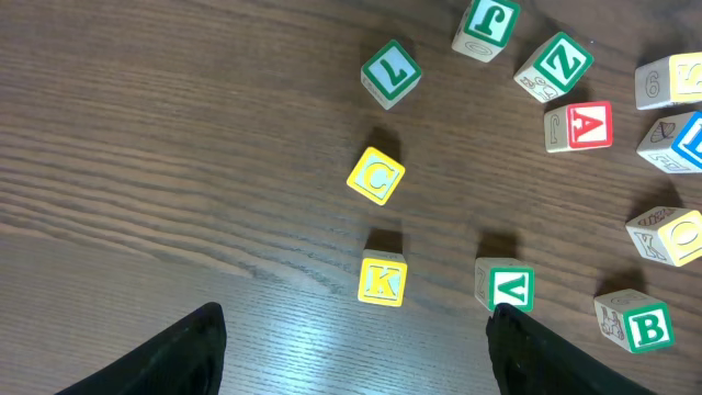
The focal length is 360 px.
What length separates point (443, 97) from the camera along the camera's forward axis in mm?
262

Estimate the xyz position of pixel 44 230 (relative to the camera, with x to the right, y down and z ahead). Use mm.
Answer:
(-241, 26, 274)

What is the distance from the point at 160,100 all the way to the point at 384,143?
6.77 inches

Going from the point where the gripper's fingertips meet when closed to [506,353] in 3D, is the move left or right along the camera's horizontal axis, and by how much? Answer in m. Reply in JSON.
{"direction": "right", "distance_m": 0.038}

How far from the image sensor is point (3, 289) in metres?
0.28

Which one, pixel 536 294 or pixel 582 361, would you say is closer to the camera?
pixel 582 361

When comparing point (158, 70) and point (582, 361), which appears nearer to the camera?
point (582, 361)

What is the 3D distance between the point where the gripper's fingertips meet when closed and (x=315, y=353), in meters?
0.20

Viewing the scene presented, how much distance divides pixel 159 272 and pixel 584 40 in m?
0.36

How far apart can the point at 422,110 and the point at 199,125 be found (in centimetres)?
16.8

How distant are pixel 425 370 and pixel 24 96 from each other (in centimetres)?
37.2

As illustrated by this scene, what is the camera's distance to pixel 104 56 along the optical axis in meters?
0.27

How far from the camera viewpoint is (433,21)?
260 mm

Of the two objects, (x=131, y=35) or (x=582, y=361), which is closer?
(x=582, y=361)

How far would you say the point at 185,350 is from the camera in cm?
7.6

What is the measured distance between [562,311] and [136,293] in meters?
0.33

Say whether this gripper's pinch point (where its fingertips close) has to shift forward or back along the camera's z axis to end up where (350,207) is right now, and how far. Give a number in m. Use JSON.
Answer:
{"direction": "forward", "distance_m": 0.173}

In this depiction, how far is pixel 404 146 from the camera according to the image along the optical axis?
26.5cm

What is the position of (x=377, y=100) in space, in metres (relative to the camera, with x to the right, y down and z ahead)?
(0.018, -0.071, 0.261)

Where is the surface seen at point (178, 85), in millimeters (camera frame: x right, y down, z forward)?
(-132, -85, 267)

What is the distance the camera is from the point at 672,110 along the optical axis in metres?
0.26

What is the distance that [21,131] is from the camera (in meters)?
0.27

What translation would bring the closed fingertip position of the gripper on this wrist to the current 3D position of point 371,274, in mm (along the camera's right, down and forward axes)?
(13, 18, 143)

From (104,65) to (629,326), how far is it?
0.42m

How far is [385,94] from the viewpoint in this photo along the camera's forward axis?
0.767 ft
